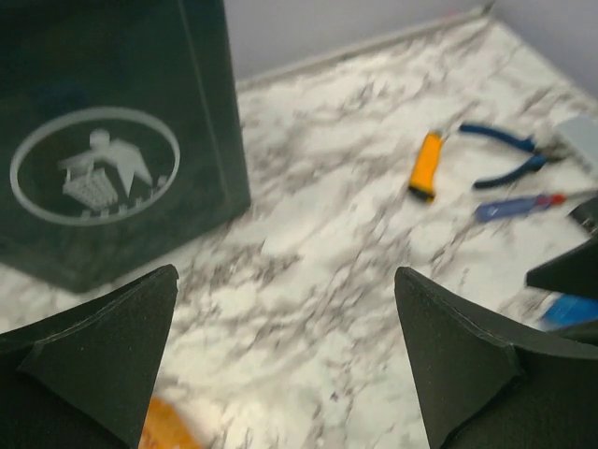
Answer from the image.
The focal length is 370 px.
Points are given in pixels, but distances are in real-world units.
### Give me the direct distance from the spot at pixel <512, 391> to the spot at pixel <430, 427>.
2.1 in

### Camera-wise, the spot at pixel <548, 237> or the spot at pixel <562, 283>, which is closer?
The spot at pixel <562, 283>

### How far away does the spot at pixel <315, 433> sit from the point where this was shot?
15.0 in

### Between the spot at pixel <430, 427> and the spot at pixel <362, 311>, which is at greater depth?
The spot at pixel <362, 311>

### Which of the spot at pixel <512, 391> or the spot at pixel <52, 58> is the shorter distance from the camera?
The spot at pixel <512, 391>

